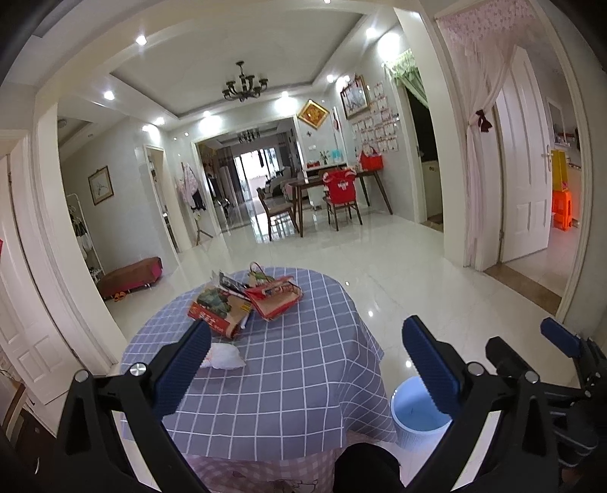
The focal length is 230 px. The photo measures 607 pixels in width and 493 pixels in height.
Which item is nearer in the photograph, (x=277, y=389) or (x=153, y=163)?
(x=277, y=389)

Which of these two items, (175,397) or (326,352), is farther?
(326,352)

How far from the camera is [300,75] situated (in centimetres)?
328.2

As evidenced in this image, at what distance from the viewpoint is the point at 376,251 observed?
2315 mm

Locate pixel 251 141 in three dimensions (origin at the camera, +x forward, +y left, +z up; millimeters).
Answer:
(4717, 1223, 2509)

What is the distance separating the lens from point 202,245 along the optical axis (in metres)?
4.10

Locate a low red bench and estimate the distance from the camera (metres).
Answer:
[129,275], 2.577 metres

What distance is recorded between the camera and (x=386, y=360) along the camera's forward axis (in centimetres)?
106.8

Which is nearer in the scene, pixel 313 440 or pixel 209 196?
pixel 313 440

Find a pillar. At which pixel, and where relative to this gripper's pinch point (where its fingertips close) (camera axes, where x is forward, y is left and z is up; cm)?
(455,170), offset (129.2, -112.9, 65.6)

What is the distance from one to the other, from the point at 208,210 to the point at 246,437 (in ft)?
15.14

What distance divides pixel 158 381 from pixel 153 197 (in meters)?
3.66

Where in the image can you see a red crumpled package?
(275, 298)

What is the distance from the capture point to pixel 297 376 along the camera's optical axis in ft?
0.97

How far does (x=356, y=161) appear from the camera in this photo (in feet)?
13.04

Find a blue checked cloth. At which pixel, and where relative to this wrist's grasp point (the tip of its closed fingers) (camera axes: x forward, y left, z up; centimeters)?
(288,380), offset (16.0, 2.4, -14.2)

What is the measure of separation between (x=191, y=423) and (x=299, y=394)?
160 millimetres

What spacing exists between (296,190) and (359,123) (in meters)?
1.64

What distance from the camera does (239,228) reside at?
4636 mm

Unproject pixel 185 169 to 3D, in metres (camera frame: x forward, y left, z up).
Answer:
(3.825, 2.296, 1.589)

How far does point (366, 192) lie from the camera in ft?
12.89

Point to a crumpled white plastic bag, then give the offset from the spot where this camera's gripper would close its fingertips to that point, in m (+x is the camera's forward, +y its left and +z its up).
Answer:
(223, 357), offset (0.185, 0.125, -0.124)
